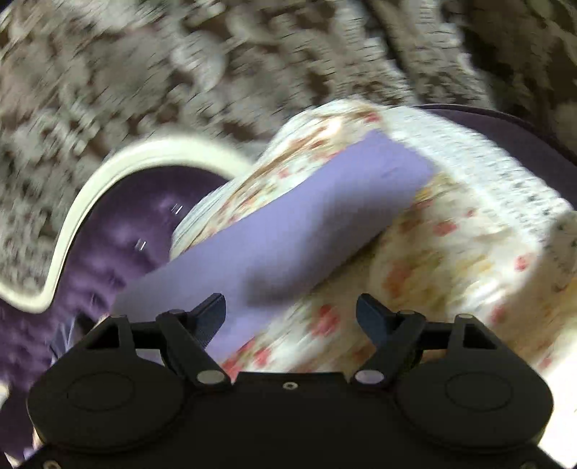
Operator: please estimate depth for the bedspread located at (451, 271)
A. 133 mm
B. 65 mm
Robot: A
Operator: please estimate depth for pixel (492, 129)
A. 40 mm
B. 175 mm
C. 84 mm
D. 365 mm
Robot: B
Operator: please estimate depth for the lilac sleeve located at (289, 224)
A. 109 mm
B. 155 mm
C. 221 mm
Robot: C
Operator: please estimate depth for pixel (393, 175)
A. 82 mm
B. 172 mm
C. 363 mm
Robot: B
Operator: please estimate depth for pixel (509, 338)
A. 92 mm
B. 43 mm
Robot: A
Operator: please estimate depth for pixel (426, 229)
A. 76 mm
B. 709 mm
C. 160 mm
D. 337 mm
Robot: C
